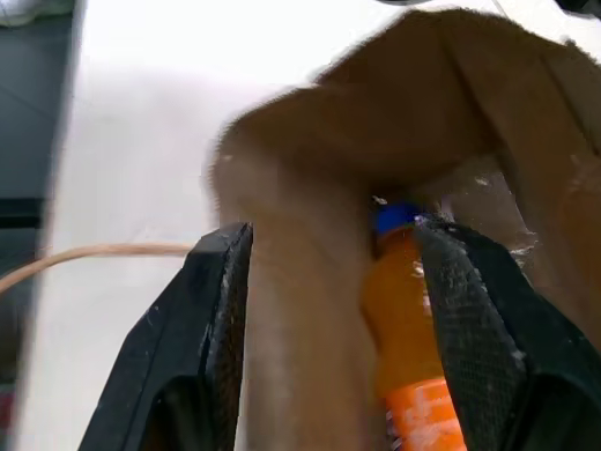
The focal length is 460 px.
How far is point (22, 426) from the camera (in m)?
0.191
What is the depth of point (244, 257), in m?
0.086
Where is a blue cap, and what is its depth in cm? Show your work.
Position in the image: (392, 216)
Edge pixels: (374, 223), (418, 208)
Span in the image = sqrt((418 - 374)^2 + (223 - 208)^2) = 46 px
Physical span: about 2.7 cm
Depth = focal length * physical span / span in the image = 460 * 2.7 / 46 = 27.0 cm
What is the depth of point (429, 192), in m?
0.274
